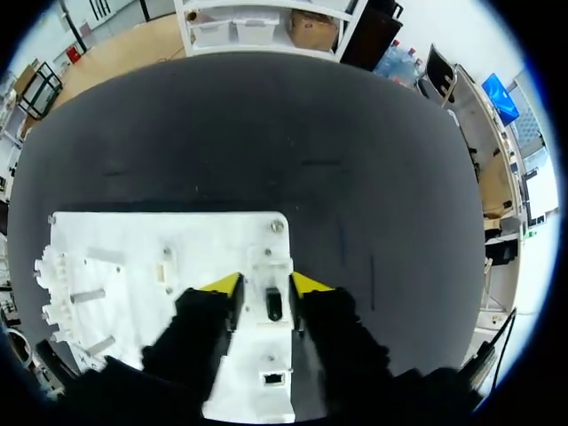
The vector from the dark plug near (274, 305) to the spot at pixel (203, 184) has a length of 0.11 m.
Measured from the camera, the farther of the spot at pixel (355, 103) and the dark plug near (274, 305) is the spot at pixel (355, 103).
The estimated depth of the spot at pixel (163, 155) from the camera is 0.15 m.
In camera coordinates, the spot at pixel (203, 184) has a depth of 0.15 m.
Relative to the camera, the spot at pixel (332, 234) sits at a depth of 0.15 m.
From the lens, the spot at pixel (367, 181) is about 0.17 m away.
